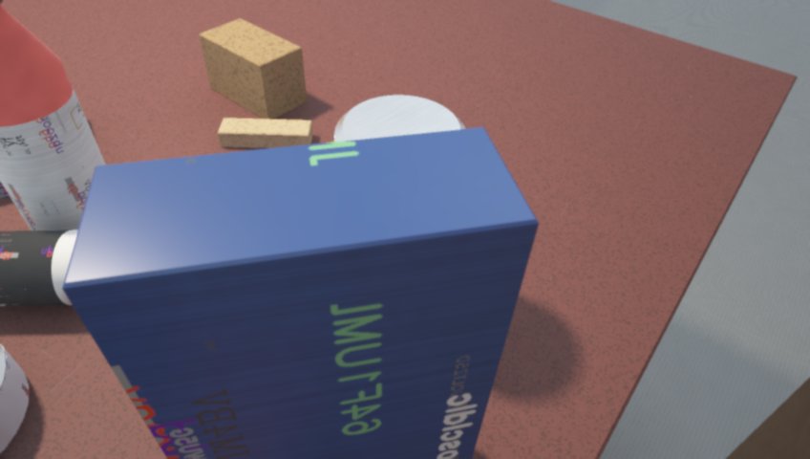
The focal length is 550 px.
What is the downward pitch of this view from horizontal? 44 degrees.
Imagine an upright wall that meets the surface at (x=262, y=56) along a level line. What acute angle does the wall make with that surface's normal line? 0 degrees.
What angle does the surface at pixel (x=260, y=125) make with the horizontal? 0 degrees.
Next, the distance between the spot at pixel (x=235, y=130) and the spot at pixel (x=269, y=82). 5 cm.
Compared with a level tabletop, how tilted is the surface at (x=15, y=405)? 90 degrees.
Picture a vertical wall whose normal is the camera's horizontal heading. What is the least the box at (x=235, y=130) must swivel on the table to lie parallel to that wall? 0 degrees.
